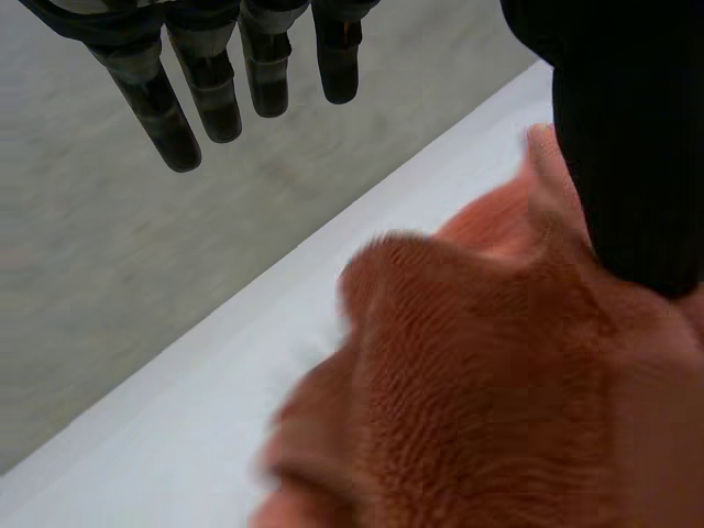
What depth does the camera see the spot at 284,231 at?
62.2 cm
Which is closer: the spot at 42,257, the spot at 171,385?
the spot at 171,385
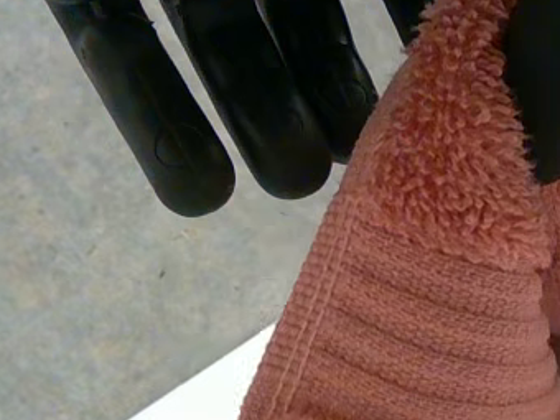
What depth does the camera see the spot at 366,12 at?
67.8 cm
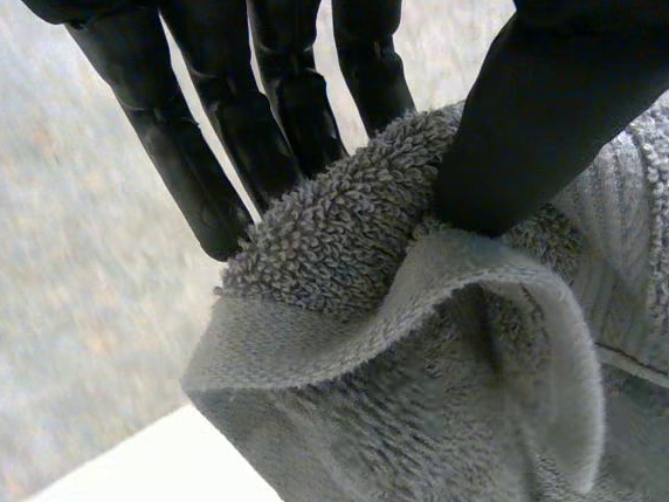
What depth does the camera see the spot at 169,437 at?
61.4 cm
